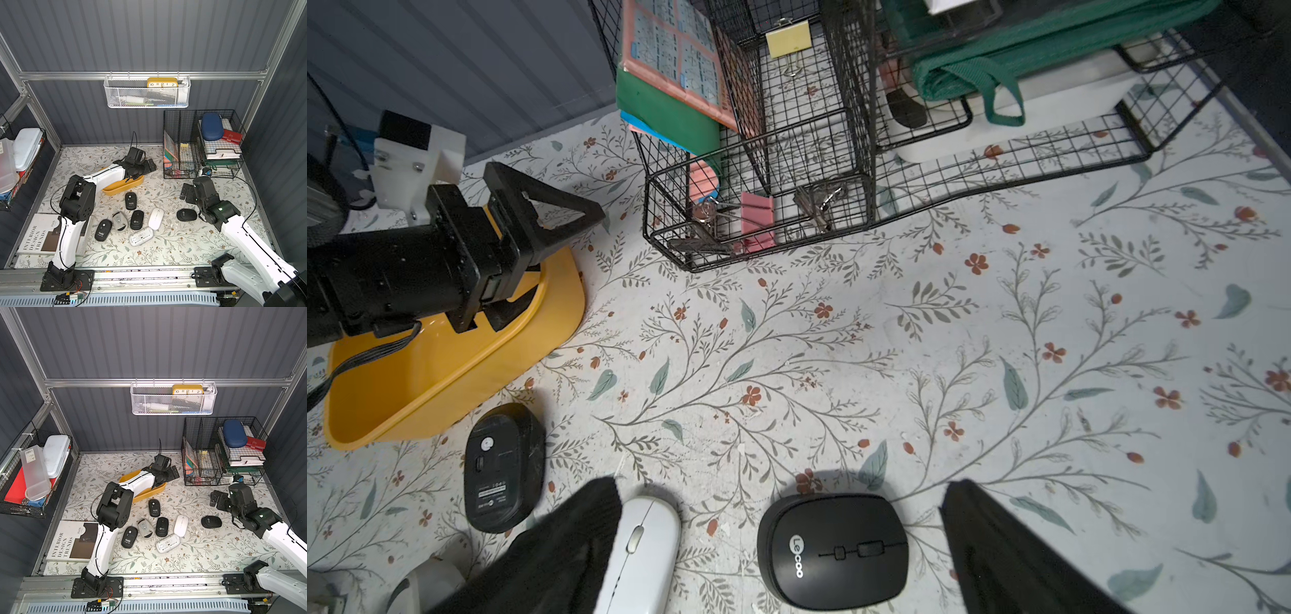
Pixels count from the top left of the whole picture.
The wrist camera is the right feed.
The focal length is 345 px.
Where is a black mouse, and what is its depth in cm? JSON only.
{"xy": [830, 549], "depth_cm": 21.7}
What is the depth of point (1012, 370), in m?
0.249
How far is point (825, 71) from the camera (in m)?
0.399
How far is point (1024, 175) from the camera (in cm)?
29.6
